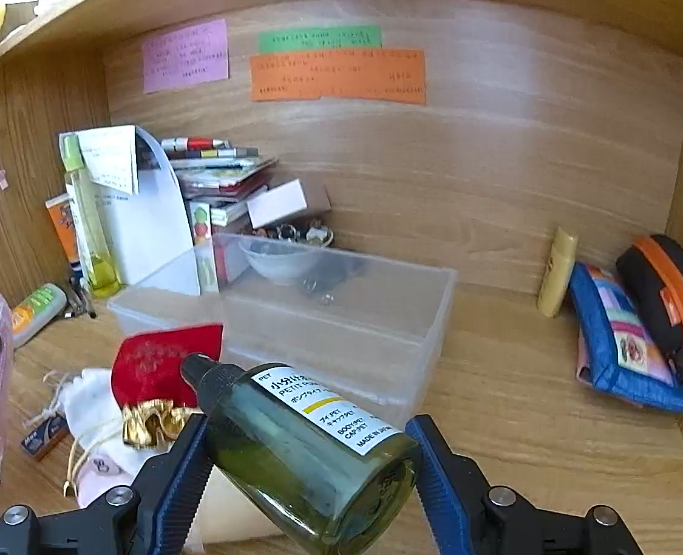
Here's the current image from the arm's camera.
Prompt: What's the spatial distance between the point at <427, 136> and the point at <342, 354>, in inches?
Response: The Euclidean distance from the point at <427, 136> to the point at <342, 354> measures 10.0in.

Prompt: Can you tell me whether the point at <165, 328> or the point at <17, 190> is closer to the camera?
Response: Out of the point at <165, 328> and the point at <17, 190>, closest to the camera is the point at <165, 328>.

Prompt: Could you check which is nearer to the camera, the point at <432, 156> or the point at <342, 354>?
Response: Looking at the point at <432, 156> and the point at <342, 354>, the camera sits closer to the point at <342, 354>.

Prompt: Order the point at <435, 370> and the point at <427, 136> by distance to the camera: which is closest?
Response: Comparing the point at <435, 370> and the point at <427, 136>, the smaller distance from the camera belongs to the point at <435, 370>.

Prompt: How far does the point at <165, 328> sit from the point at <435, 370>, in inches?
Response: The actual distance between the point at <435, 370> and the point at <165, 328> is close to 8.8in.

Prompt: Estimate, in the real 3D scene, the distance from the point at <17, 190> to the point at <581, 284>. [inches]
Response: The estimated distance from the point at <581, 284> to the point at <17, 190> is 26.8in.

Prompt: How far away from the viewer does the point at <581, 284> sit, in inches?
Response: In camera coordinates, the point at <581, 284> has a depth of 13.5in.

